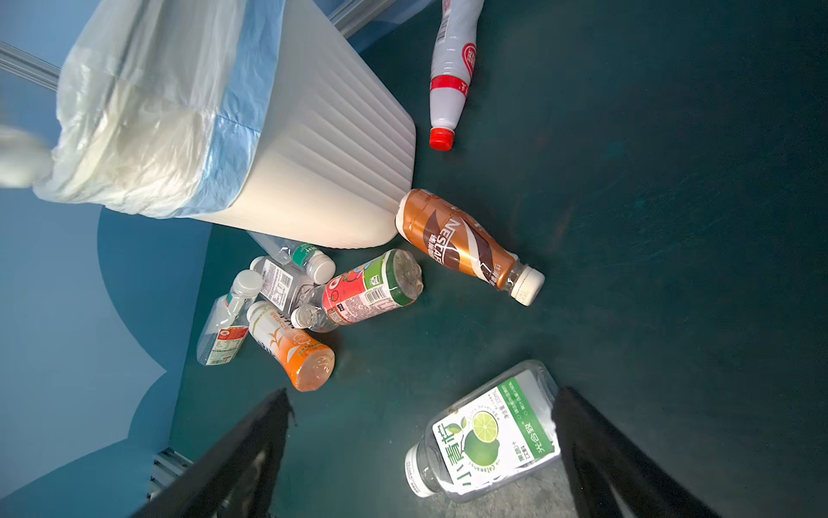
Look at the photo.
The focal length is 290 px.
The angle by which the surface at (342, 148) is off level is 85°.
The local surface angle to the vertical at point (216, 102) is 0°.
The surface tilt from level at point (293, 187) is 83°.
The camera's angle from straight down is 37°.
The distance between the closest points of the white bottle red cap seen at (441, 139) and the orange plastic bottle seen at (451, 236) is 7 cm.
